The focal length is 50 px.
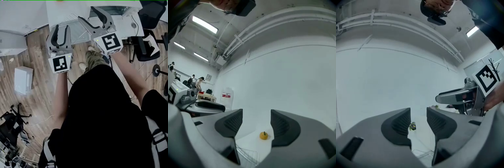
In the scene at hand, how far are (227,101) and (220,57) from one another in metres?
2.71

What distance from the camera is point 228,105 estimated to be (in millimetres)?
1078

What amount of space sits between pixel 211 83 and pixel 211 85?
178 mm

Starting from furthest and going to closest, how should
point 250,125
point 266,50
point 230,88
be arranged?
point 230,88
point 266,50
point 250,125

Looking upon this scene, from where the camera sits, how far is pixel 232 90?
1301 millimetres

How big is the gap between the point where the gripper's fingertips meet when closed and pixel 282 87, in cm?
59.6

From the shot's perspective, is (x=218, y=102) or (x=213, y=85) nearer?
(x=218, y=102)

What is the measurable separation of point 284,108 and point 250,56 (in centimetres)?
145.9

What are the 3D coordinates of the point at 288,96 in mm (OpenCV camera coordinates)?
(426, 150, 477)

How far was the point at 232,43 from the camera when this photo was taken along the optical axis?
57.56 inches

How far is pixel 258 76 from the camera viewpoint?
88.9cm

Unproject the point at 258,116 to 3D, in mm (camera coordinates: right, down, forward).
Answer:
(89, 468, 620)

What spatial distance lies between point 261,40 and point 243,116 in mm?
2208

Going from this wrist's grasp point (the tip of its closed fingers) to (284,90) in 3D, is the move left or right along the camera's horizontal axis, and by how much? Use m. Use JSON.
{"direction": "right", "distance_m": 0.400}

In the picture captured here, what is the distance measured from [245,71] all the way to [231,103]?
85.8 centimetres

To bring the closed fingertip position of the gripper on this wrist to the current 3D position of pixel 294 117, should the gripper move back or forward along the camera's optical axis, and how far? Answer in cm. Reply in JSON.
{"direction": "back", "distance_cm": 5.4}

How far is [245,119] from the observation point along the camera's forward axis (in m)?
0.73

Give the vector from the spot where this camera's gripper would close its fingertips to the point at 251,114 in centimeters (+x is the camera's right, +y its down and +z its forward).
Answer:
(-2.0, 42.4, 60.7)

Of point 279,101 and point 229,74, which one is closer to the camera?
point 279,101

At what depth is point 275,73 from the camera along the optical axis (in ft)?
2.28

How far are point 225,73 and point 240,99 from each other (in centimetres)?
191.3

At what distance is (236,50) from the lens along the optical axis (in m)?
2.45

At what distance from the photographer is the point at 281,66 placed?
670 mm

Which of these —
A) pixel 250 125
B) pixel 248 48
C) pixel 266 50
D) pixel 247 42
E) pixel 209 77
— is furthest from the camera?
pixel 209 77

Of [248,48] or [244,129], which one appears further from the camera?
[248,48]

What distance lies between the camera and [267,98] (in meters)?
0.65

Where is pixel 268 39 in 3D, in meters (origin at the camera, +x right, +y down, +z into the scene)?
(0.465, -1.317, 1.143)
